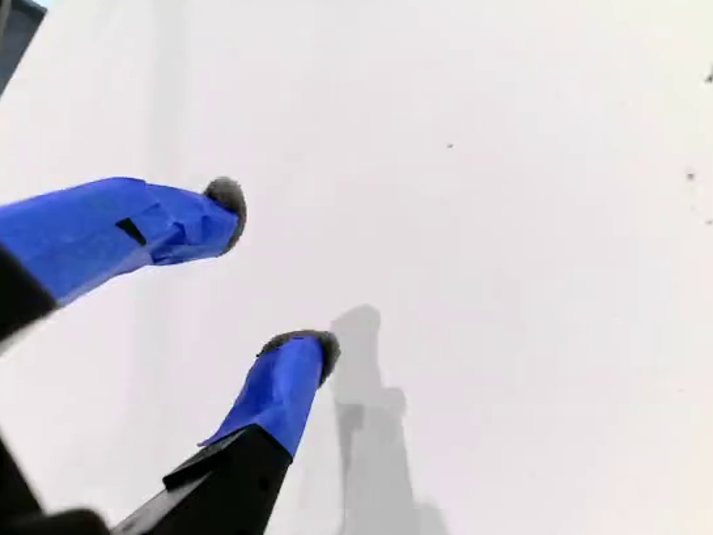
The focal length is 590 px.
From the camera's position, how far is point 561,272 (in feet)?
0.404

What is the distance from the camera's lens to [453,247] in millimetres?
146

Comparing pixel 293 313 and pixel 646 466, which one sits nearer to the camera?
pixel 646 466

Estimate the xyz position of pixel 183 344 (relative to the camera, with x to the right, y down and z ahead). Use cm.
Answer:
(-6.7, 3.0, 22.8)

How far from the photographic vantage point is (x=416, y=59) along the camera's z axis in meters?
0.171

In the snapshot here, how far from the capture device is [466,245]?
0.469ft

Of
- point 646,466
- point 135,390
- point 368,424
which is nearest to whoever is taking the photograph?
point 646,466

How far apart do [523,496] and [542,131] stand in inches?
3.13

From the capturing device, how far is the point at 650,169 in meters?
0.116

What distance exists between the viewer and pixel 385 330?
0.509 ft

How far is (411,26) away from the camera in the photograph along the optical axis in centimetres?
17.6

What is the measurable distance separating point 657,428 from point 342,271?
3.70 inches

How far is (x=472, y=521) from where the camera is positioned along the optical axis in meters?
0.125

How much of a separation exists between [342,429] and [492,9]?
11.7cm

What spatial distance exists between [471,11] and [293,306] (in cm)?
9.9

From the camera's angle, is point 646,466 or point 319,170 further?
point 319,170

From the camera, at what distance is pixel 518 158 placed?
0.139 metres

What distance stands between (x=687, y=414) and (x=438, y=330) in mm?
56

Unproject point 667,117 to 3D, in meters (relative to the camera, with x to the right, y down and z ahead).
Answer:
(0.061, -0.029, 0.116)

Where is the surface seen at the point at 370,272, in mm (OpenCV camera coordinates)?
(4, 1, 165)

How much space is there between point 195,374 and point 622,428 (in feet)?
0.502

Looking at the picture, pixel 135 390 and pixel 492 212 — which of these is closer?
pixel 492 212

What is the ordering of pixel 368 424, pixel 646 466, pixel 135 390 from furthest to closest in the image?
1. pixel 135 390
2. pixel 368 424
3. pixel 646 466
